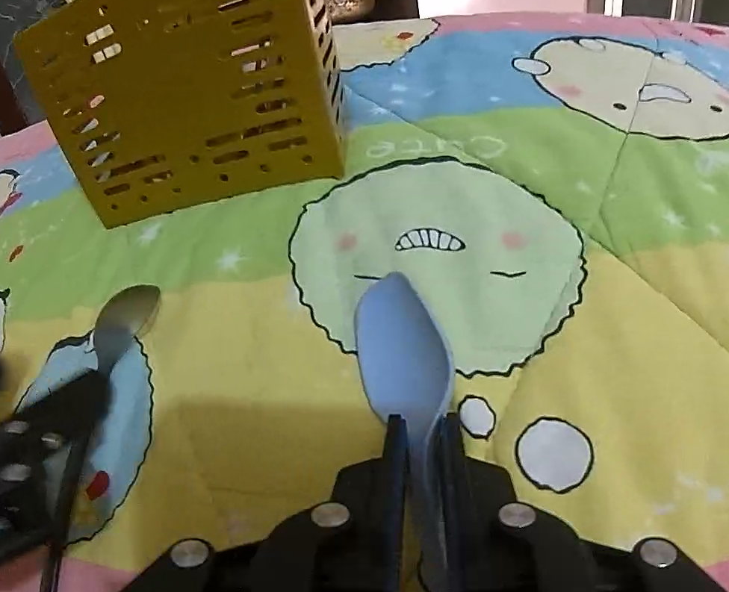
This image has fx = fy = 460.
I'd like the distance from the camera to the spot at (445, 382). Use inches. Roughly is fine.
Answer: ~5 inches
So which is further, the spot at (137, 325) or the spot at (188, 220)?
Answer: The spot at (188, 220)
Find the distance between the spot at (328, 98) and the camera. Use inches. Roughly is fine.
Answer: ~8 inches
Any idea how far the spot at (137, 325) is from the spot at (188, 220)? Use inches. Roughly is fine.
Answer: ~3 inches
From the camera, how far is the spot at (237, 101)? Use inches. Roughly is fine.
Answer: ~8 inches
Give the depth of the spot at (265, 301) relative to the camera. Use inches. Roughly is fine.
Answer: ~7 inches
What's the range from the camera to the spot at (152, 95)? Use inches. Roughly is fine.
Answer: ~7 inches
distance the spot at (265, 301) and the spot at (237, 101)
Use inches. Roughly is fine.
Answer: ~4 inches
